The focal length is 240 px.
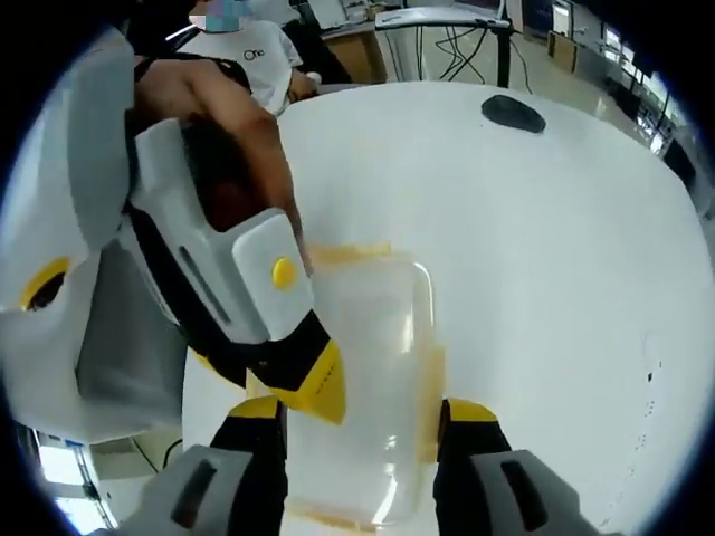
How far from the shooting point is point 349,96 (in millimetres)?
342

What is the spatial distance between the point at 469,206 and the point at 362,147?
0.162 metres

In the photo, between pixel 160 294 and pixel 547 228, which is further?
pixel 547 228

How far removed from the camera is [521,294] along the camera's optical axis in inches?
6.71

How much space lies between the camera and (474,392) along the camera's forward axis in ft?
0.520

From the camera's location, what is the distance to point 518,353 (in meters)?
0.157

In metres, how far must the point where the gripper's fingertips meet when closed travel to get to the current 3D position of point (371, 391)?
0.063

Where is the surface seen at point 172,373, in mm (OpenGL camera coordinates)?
(-281, -133, -254)

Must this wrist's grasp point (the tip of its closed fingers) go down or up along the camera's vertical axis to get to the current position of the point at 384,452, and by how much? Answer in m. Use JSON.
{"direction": "down", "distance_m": 0.085}

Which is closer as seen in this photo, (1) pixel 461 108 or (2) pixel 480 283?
(2) pixel 480 283

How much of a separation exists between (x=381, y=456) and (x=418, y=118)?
1.337ft

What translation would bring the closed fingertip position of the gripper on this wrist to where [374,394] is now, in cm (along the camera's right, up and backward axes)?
(0.2, -3.5, -5.2)

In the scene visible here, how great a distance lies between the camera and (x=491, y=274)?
0.184 metres

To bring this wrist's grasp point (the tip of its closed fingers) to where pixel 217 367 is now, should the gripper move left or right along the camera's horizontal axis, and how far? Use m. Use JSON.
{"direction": "left", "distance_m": 0.095}

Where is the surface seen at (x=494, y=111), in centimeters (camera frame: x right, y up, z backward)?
(19.5, 25.2, -22.6)

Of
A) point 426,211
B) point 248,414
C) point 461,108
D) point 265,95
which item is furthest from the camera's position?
point 265,95

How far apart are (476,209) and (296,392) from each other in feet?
0.733

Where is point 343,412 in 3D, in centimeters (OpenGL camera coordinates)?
(-0.7, -6.2, -10.3)

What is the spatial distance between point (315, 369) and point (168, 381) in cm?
34.1

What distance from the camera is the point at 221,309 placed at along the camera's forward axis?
58mm

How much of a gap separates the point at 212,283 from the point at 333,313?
0.537ft

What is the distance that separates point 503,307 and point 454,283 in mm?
49

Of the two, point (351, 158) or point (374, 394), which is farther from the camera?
point (351, 158)

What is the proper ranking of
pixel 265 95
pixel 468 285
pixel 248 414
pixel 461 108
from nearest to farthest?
pixel 248 414
pixel 468 285
pixel 461 108
pixel 265 95

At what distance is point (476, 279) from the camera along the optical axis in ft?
0.611

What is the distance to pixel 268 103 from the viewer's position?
56.3cm

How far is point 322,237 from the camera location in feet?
0.795
